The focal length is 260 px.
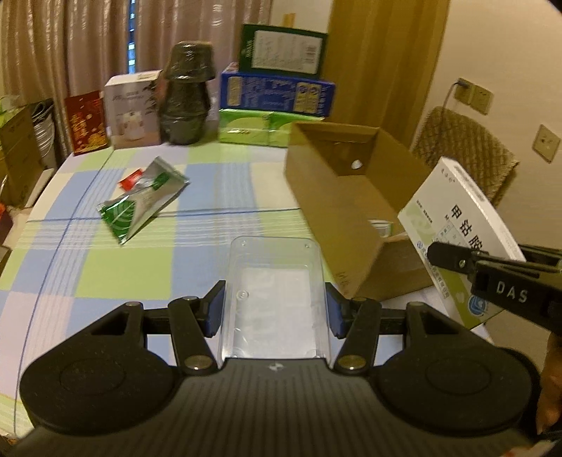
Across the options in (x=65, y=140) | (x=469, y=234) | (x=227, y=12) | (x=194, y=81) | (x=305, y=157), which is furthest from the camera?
(x=65, y=140)

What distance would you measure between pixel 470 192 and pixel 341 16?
0.777 m

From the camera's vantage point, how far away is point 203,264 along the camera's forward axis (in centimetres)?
36.1

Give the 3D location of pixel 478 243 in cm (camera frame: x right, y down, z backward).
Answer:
(14.1, 1.3, -14.3)

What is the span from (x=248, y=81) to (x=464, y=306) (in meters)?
0.594

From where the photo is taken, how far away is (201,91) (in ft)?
1.817

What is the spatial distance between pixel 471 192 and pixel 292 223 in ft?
1.064

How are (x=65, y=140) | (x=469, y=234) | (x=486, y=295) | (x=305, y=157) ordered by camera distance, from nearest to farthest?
(x=486, y=295)
(x=469, y=234)
(x=305, y=157)
(x=65, y=140)

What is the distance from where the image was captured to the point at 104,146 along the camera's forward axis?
566 millimetres

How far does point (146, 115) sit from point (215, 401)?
657 millimetres

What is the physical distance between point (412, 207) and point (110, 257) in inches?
15.74

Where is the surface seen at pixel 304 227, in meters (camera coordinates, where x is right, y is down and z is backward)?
(0.048, 0.006, -0.447)

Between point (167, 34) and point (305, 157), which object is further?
point (167, 34)

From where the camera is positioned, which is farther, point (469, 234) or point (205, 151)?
point (205, 151)

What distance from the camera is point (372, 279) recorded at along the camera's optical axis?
0.288 meters

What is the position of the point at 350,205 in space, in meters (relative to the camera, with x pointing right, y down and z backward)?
(0.087, -0.022, -0.300)

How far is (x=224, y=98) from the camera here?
0.570m

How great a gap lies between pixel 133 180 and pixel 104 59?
1261 mm

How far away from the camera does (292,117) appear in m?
0.611

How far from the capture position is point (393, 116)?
2.983ft

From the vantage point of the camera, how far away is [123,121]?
53.2cm

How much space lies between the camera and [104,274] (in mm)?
315

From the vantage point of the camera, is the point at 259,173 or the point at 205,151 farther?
the point at 205,151
